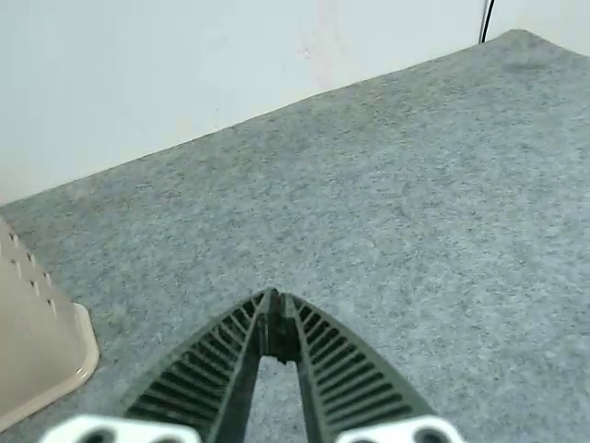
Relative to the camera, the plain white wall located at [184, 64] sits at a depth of 40.8 cm.
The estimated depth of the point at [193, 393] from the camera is 8.5 cm.
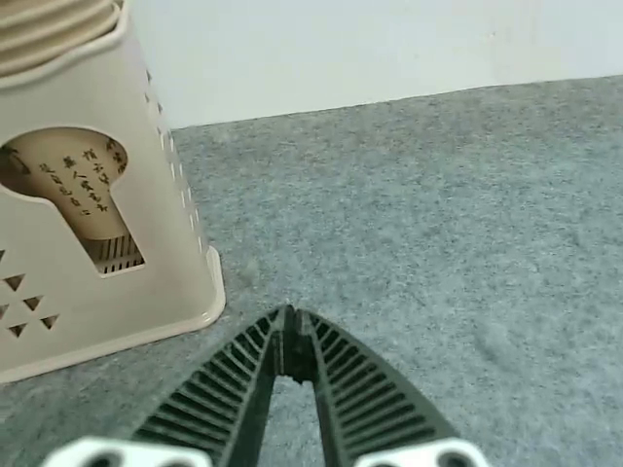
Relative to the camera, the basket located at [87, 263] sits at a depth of 20.5 cm.
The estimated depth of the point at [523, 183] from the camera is 32.8 cm.
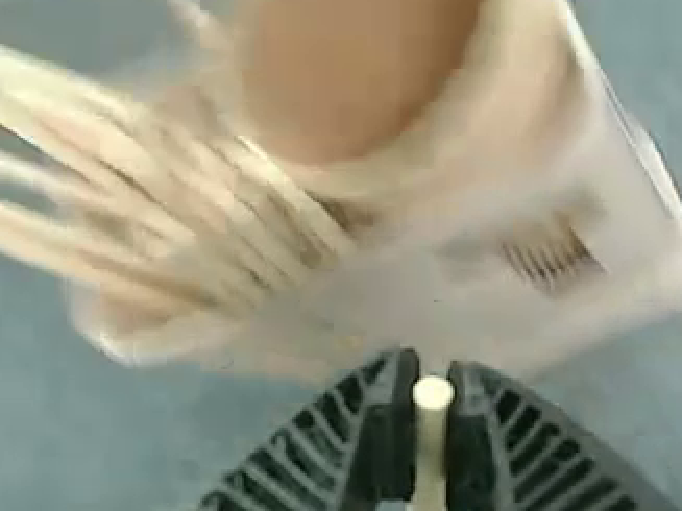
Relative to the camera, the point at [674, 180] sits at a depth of 34.2 cm.
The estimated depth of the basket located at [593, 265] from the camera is 29.4 cm.
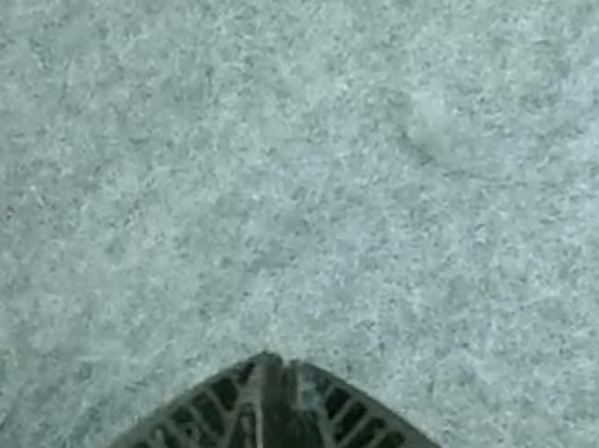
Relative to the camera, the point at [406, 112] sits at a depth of 22.4 cm.
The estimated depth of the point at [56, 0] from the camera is 27.0 cm.
